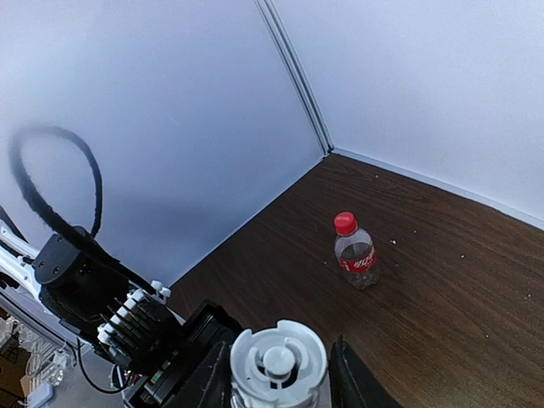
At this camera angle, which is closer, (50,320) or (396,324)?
(396,324)

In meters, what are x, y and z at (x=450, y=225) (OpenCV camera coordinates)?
(0.336, 0.045, 0.487)

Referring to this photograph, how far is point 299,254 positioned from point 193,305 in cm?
27.1

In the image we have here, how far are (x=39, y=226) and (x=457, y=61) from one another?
0.917 metres

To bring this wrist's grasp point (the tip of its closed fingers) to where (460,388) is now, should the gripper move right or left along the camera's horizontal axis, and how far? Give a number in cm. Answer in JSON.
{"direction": "right", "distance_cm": 25.2}

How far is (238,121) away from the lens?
0.717m

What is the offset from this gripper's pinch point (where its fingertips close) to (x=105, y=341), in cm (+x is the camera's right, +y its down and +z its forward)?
(-7.7, 0.7, 1.0)

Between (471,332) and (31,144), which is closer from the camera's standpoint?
(471,332)

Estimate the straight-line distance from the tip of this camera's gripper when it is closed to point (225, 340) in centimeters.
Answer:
8.8

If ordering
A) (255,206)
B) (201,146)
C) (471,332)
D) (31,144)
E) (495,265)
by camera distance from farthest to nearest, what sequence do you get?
1. (255,206)
2. (201,146)
3. (31,144)
4. (495,265)
5. (471,332)

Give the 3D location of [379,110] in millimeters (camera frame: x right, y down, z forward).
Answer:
(238, -212, 613)

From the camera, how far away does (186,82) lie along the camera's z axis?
0.613 m

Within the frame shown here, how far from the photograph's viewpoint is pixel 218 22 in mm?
597

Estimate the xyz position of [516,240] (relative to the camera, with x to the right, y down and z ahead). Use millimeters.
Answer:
(433, 68, 391)

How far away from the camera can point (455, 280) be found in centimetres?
40.5

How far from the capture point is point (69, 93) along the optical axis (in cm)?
47.3

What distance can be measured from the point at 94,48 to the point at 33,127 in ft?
0.702

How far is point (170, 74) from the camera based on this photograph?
584 millimetres

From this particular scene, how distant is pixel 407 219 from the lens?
54.6 cm

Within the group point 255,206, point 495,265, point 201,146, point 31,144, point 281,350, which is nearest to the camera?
point 281,350

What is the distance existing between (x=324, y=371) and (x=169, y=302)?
0.669 metres

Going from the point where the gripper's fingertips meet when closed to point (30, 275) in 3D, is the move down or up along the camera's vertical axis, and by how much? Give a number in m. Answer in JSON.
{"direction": "down", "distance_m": 0.027}

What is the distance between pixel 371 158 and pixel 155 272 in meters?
0.668

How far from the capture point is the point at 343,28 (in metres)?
0.527

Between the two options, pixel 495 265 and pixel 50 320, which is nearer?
pixel 495 265

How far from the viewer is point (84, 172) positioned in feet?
1.789

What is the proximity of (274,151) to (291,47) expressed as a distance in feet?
0.980
